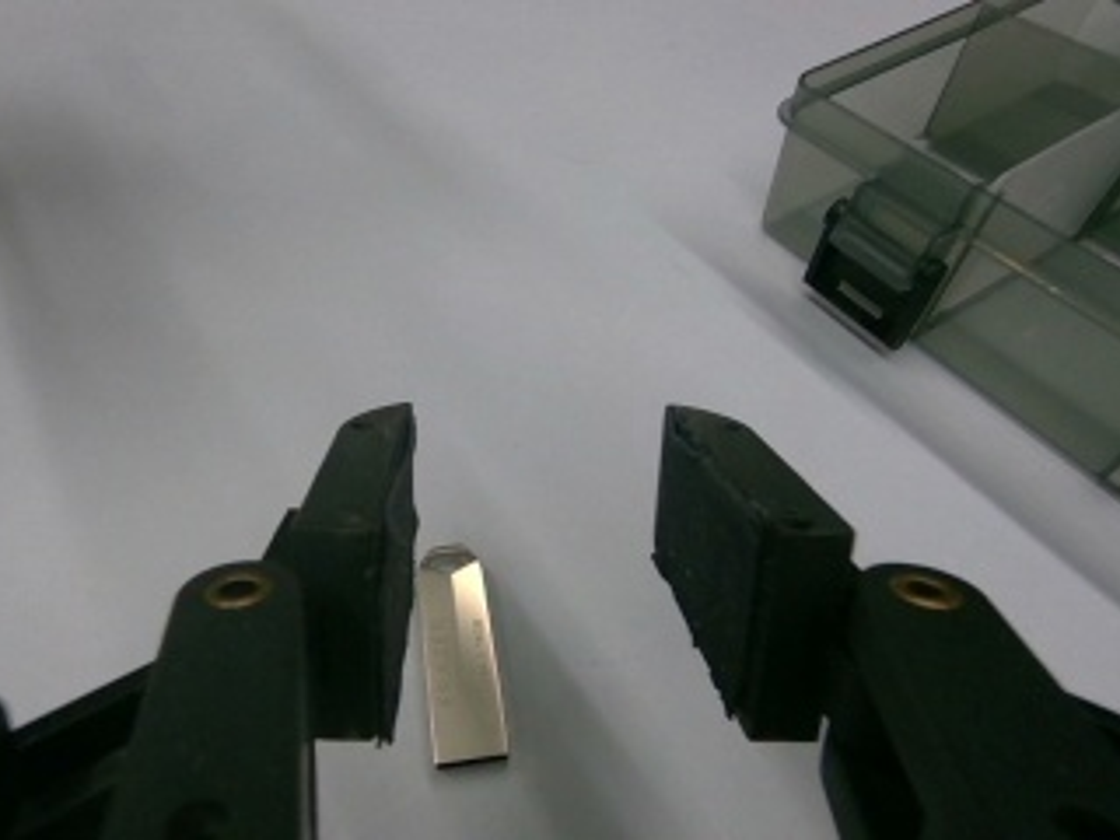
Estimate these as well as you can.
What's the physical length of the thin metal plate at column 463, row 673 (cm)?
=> About 3.9cm.
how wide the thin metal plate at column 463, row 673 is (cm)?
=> About 1.2cm.
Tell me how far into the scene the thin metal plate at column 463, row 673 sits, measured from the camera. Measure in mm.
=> About 132mm.
